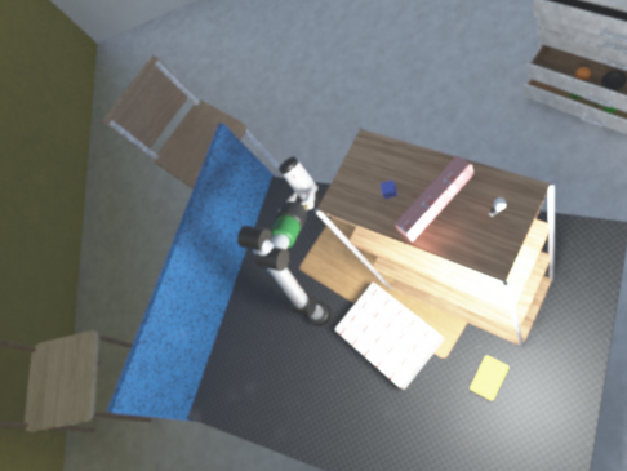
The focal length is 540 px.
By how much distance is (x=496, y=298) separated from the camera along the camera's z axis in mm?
1245

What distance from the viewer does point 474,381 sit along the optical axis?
1598 millimetres

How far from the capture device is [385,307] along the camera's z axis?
69.14 inches

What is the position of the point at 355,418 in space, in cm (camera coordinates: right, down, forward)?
(13.4, 58.3, 171.9)

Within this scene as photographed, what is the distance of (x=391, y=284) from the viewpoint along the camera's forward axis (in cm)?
183.3

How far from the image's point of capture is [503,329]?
64.36 inches

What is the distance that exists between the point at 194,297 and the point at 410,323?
2.436ft

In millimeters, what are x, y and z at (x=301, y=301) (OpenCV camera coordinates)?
(-38, 207, 1709)

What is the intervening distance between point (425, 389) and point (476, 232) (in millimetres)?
753

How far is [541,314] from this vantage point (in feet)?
5.30

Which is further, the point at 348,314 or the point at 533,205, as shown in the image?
the point at 348,314

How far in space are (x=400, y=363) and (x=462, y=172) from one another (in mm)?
777

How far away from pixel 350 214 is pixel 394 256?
0.745 ft

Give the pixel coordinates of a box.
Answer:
(388, 336)

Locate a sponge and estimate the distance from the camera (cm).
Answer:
[489, 378], 158.4 cm

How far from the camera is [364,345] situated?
5.702 feet

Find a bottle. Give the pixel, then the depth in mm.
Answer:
[299,180], 1610 mm

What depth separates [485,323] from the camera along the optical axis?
166.2 centimetres
